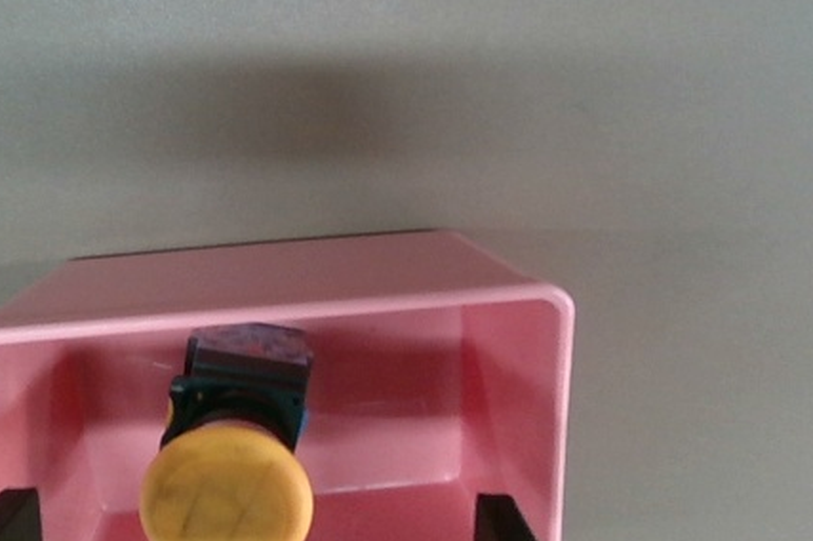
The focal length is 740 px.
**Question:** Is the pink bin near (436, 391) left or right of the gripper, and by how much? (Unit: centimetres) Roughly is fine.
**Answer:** Lining my fingers up with the pink bin takes a sideways move of 5 centimetres to the right.

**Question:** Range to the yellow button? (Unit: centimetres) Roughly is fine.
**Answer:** From where the picture was taken, the yellow button is about 16 centimetres away.

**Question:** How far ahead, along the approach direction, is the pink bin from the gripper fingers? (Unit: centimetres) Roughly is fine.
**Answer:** The forward offset of the pink bin from the gripper's fingertips along the tool axis is 9 centimetres.

